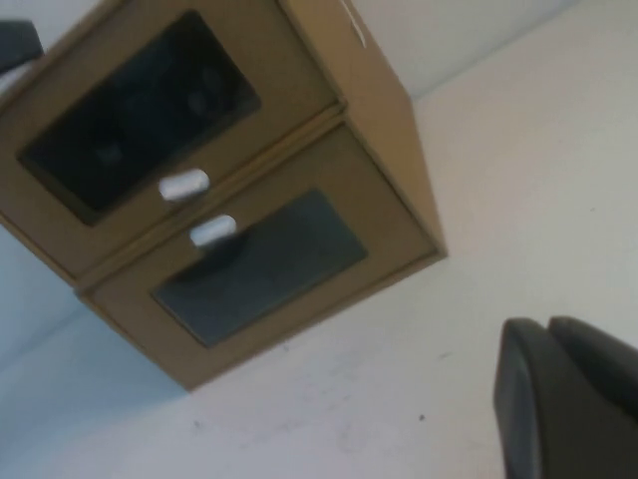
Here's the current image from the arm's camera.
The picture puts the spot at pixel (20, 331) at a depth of 1087mm.
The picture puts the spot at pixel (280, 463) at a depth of 423mm.
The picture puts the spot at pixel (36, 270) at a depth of 1017mm.
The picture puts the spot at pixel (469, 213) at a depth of 500mm.
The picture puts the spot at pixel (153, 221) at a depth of 475mm.
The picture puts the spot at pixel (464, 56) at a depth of 741mm.
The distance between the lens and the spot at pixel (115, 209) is 469mm.
